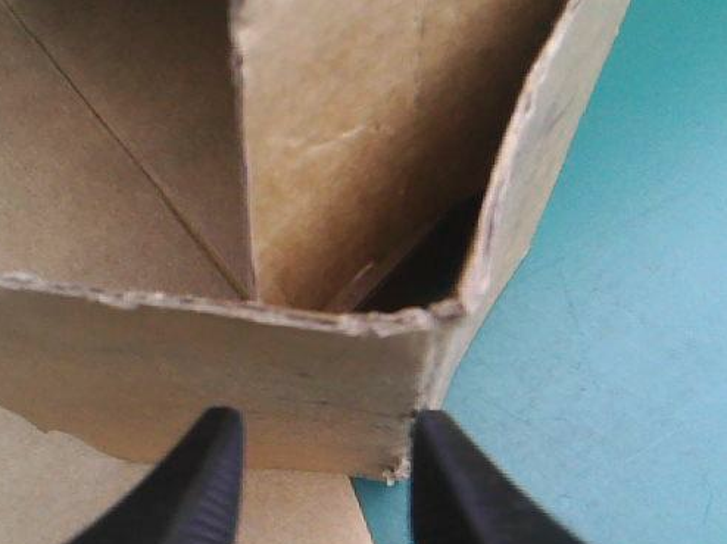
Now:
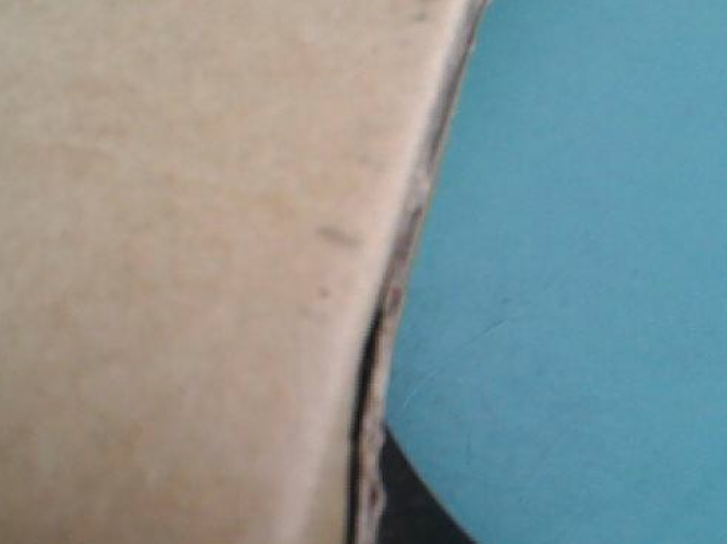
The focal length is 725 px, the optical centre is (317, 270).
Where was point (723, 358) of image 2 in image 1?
out of view
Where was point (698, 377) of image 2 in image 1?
out of view
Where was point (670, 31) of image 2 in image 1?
out of view
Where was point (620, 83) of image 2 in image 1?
out of view
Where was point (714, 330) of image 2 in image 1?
out of view
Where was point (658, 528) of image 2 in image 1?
out of view
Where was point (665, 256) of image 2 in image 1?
out of view
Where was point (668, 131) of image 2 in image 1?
out of view
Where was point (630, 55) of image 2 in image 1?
out of view
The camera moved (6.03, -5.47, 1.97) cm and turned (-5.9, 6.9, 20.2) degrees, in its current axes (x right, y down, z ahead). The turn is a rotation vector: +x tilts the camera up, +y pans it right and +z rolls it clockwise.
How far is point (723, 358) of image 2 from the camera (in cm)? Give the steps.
Same point in image 1: out of view, so can't triangulate
Depth: about 25.7 cm
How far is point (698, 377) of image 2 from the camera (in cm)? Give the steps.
Same point in image 1: out of view, so can't triangulate
Depth: about 25.5 cm
